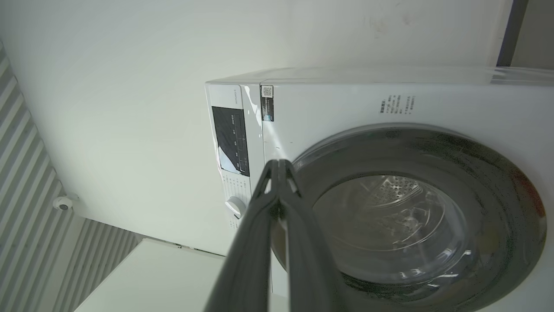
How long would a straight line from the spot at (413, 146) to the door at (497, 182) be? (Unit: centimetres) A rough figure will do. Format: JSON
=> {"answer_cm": 14}
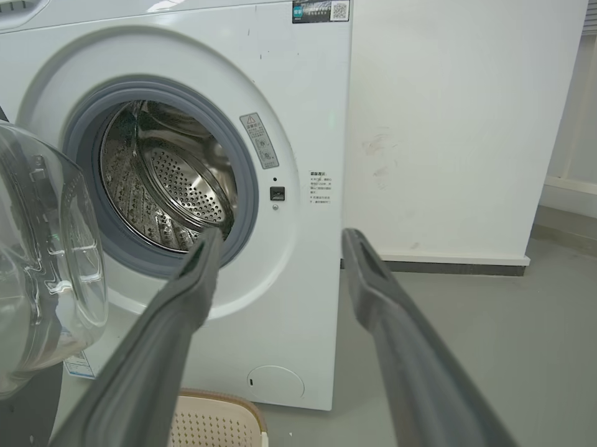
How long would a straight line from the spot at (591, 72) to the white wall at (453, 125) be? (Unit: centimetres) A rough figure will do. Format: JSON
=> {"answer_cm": 61}
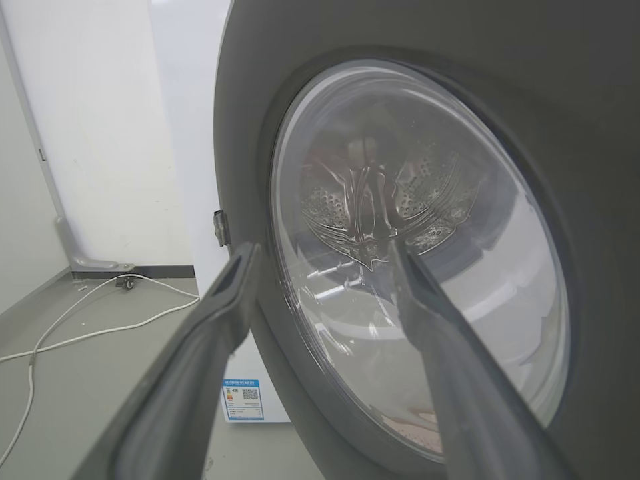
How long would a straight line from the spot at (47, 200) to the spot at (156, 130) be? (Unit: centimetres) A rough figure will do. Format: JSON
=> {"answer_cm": 44}
